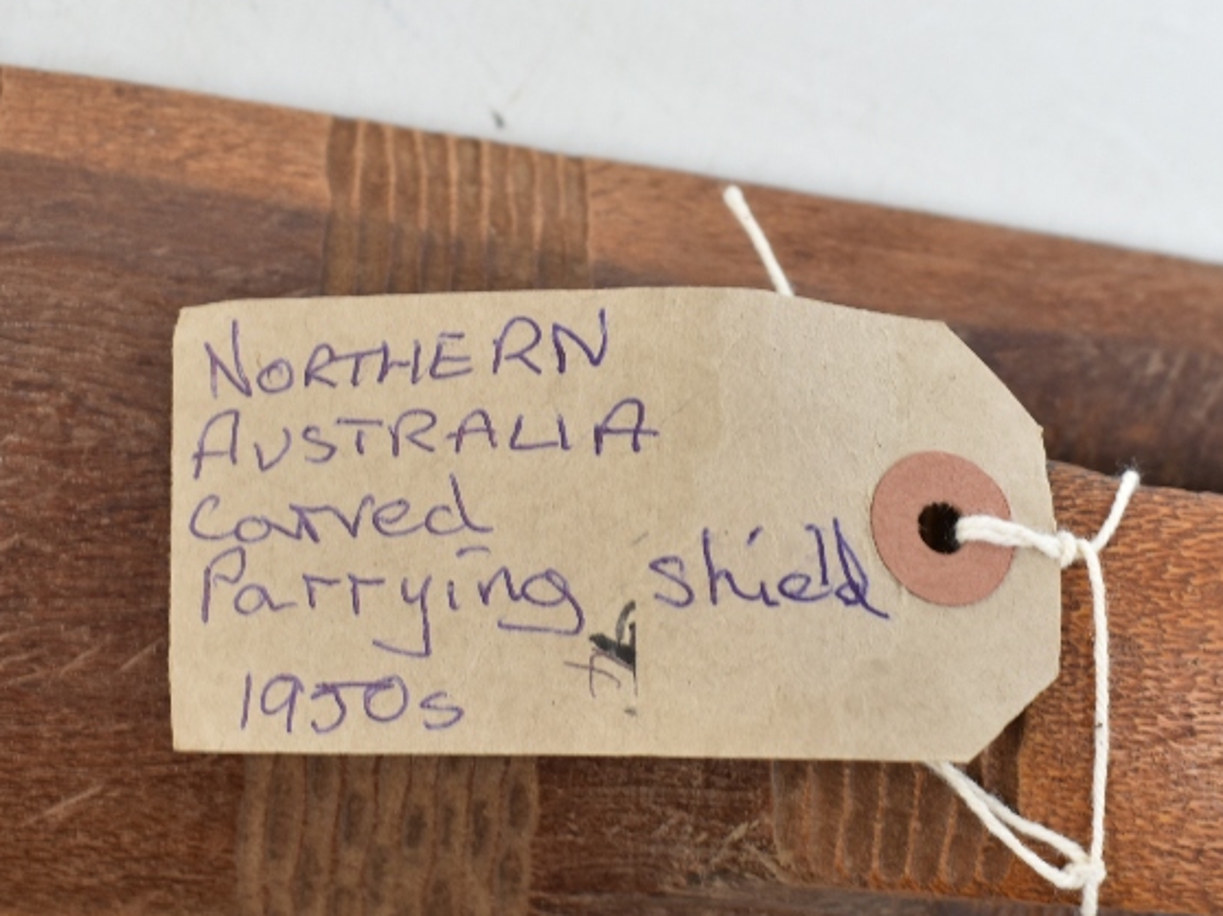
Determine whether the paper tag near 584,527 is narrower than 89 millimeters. yes
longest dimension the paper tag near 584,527 It measures roughly 79 millimeters.
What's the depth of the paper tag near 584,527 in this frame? Somewhere near 192 millimeters.
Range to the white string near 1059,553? 193 millimeters or so.
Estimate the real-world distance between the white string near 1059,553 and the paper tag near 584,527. I get 43 millimeters.
